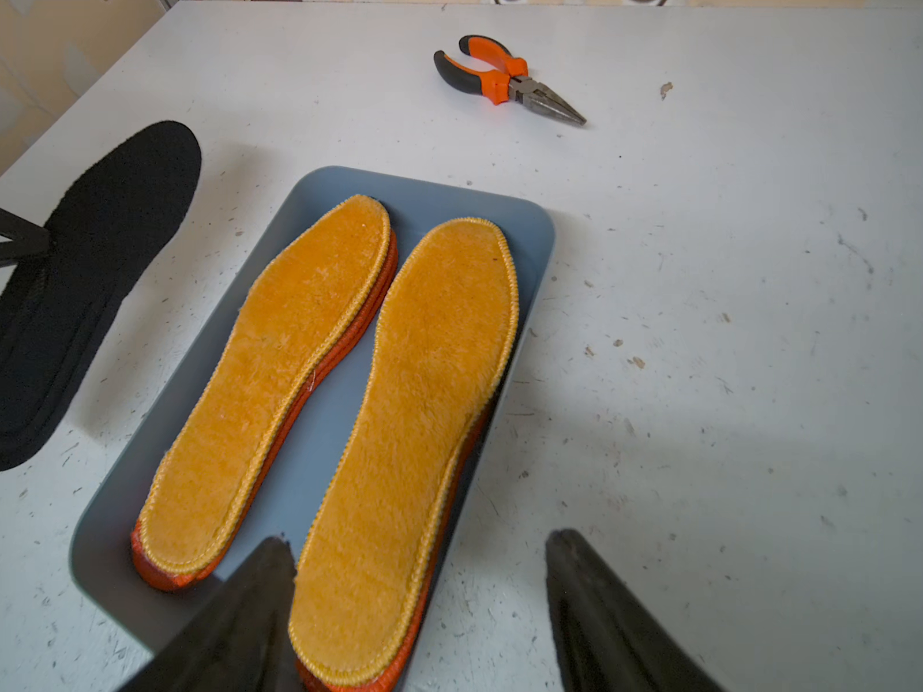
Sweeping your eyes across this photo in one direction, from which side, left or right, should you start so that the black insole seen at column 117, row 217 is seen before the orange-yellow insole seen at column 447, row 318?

left

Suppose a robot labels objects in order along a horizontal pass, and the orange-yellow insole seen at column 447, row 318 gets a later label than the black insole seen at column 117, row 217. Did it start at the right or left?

left

